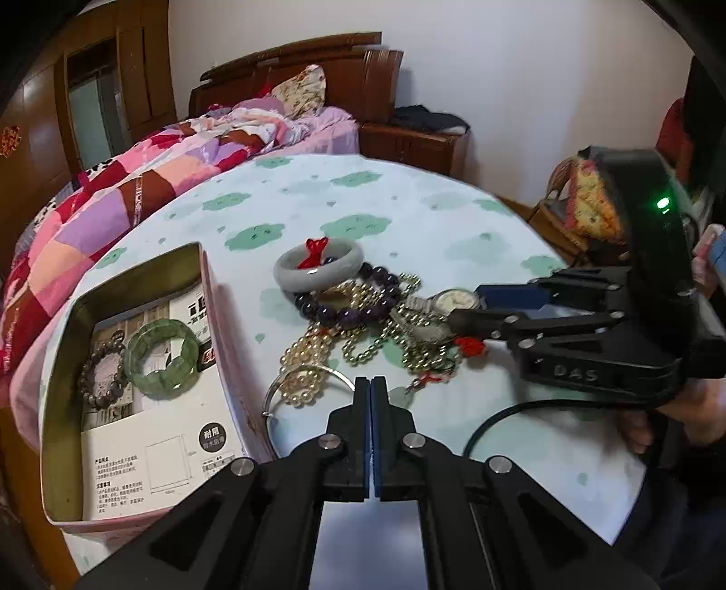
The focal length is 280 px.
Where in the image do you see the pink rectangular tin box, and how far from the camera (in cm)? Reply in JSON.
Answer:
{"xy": [209, 290], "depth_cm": 16.6}

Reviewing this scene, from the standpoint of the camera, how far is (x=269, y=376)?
0.545ft

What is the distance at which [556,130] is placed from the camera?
1.047 meters

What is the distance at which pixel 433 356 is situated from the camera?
17.0 cm

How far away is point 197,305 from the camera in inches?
7.97

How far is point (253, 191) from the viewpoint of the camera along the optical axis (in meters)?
0.342

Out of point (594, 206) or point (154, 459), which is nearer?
point (154, 459)

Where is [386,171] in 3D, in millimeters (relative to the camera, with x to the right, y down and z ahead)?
(30, -205, 369)

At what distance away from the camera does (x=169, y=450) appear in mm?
121

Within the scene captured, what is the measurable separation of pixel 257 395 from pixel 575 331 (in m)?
0.181

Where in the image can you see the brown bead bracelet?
[102,374]

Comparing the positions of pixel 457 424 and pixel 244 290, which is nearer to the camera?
pixel 457 424

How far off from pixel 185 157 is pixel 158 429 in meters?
1.026

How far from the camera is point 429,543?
0.046 m

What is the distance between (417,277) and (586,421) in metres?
0.173

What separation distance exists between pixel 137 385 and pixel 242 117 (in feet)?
4.547

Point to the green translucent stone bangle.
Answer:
(162,359)

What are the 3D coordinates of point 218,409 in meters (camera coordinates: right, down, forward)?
(-0.091, 0.059, 0.147)

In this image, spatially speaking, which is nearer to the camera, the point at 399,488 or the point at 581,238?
the point at 399,488

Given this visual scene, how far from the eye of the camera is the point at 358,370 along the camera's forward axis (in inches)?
6.67
